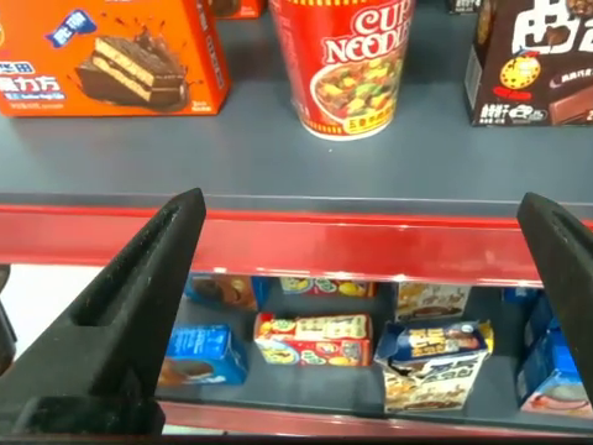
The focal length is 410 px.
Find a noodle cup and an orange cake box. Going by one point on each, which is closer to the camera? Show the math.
Noodle cup: pixel (342, 36), depth ≈ 20.2 cm
Orange cake box: pixel (64, 57), depth ≈ 26.3 cm
Depths: 20.2 < 26.3
Closer to the camera: noodle cup
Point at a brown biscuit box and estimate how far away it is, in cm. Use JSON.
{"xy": [561, 51], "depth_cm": 22.1}
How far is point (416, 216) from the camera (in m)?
0.222
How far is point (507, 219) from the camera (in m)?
0.217
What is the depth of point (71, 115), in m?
0.297
